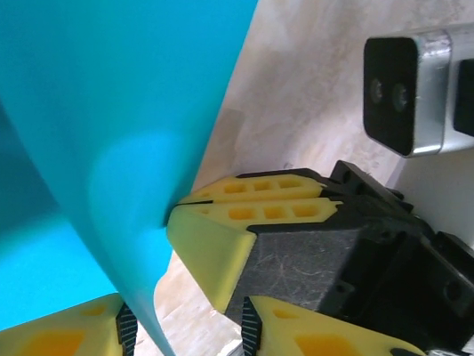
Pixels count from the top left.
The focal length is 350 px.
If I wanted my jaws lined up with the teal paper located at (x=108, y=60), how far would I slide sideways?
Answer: 2cm left or so.
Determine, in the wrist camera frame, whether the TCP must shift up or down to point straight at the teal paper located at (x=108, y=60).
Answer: Up in the wrist-cam view.
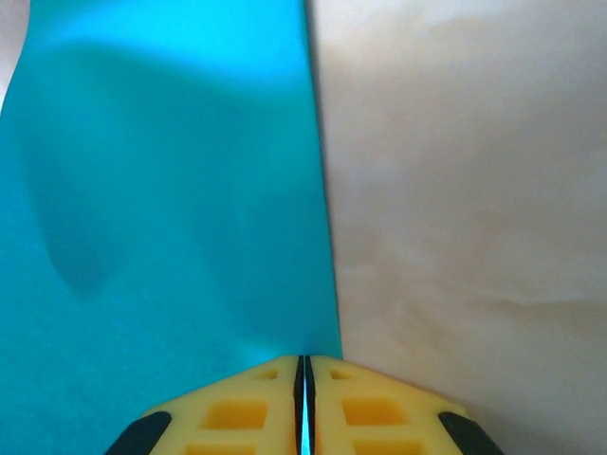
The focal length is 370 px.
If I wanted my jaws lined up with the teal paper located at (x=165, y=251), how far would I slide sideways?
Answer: 4cm left or so.
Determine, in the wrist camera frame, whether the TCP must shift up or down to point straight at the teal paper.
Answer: Up in the wrist-cam view.
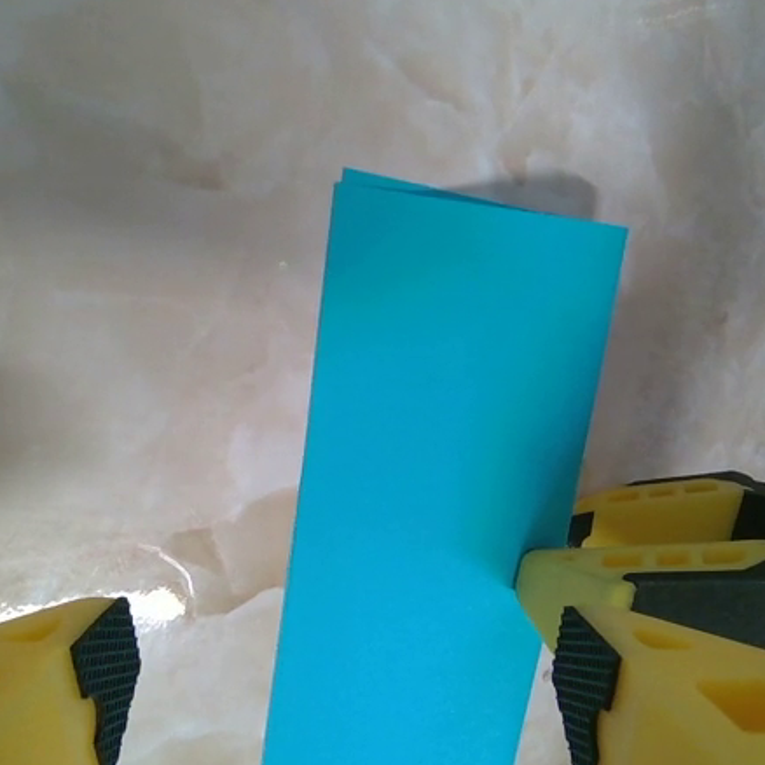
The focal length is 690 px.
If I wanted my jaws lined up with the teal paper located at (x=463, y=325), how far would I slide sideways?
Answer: 3cm right or so.
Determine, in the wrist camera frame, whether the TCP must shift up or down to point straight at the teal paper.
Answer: Up in the wrist-cam view.
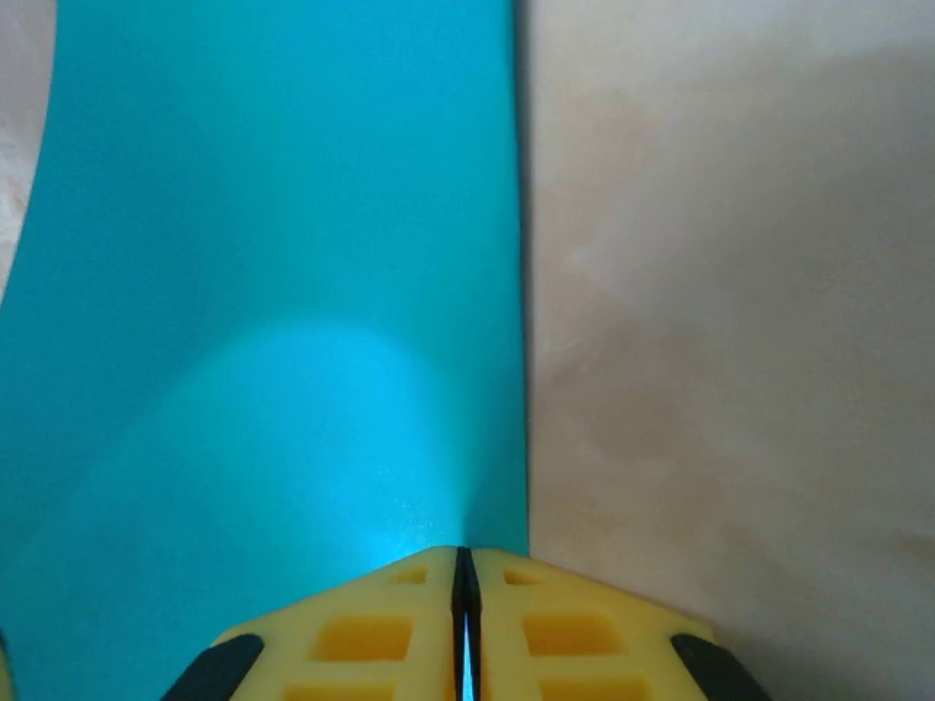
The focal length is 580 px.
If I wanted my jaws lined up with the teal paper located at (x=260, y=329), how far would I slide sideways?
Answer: 4cm left or so.
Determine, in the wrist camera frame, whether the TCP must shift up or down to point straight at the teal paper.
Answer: Up in the wrist-cam view.
